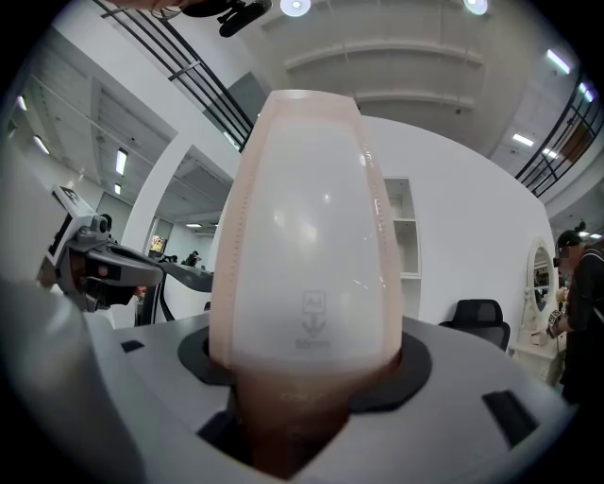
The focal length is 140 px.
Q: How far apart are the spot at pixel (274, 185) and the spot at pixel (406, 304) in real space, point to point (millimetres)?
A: Around 981 mm, point to point.
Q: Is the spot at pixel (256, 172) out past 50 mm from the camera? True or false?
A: true
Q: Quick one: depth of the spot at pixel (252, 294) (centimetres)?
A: Maybe 6.6 cm.
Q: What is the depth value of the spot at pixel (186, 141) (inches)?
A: 41.5 in, roughly.
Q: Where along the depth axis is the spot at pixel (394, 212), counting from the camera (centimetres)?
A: Maybe 92.2 cm.
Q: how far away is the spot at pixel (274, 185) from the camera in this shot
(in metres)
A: Maybe 0.080 m.
